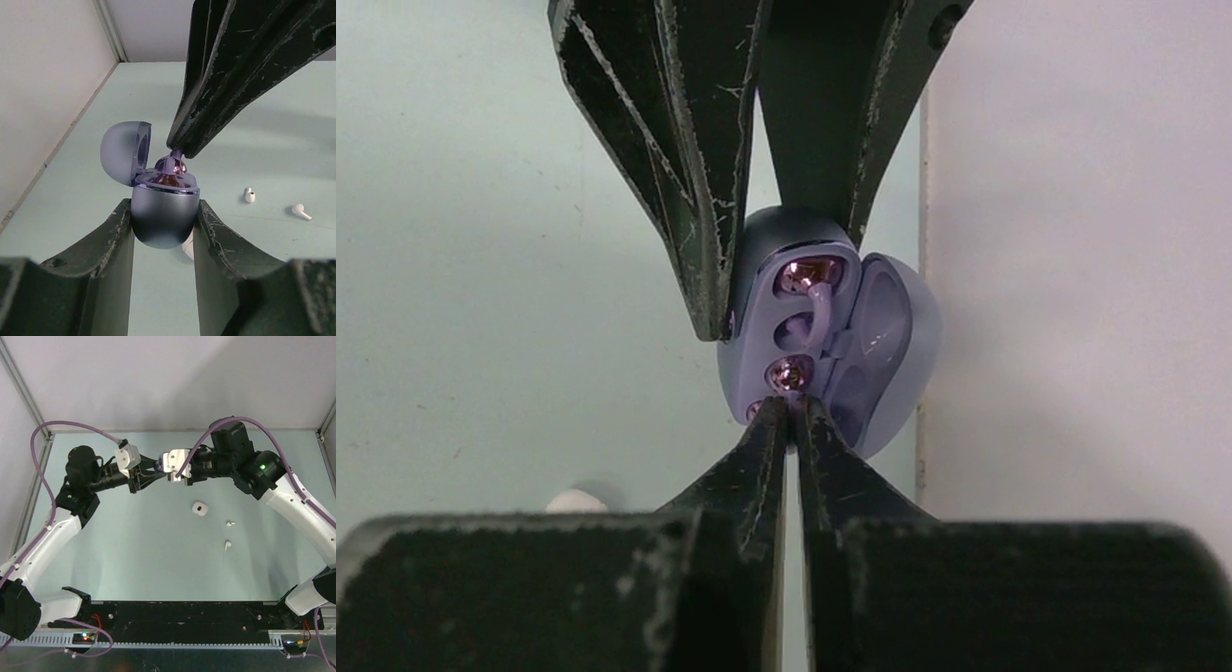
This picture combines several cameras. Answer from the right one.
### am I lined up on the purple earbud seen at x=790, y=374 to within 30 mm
Yes

